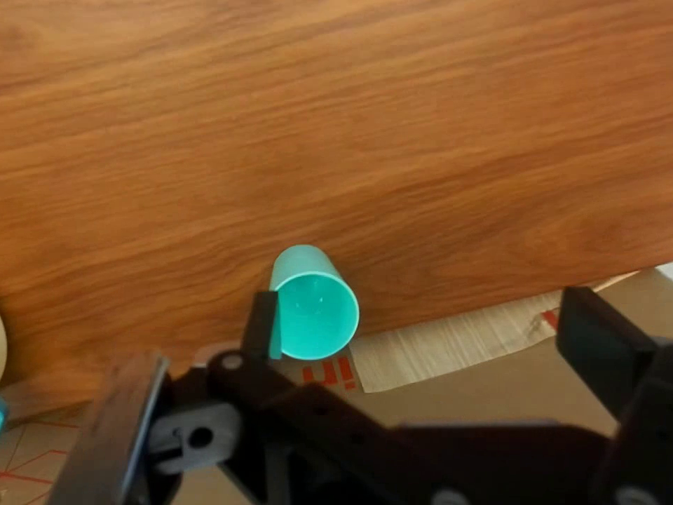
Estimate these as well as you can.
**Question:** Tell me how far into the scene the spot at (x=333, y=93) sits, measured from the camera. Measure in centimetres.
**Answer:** Estimated at 29.5 centimetres.

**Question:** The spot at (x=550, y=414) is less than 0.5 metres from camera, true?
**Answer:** yes

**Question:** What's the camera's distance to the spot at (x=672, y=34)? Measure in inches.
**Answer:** It's roughly 12.1 inches from the lens.

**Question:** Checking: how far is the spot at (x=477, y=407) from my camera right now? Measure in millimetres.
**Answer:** I'd estimate 302 millimetres.

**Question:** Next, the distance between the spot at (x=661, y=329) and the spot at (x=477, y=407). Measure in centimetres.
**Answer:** That's roughly 12.5 centimetres.

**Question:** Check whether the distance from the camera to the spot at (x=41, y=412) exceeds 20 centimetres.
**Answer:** yes

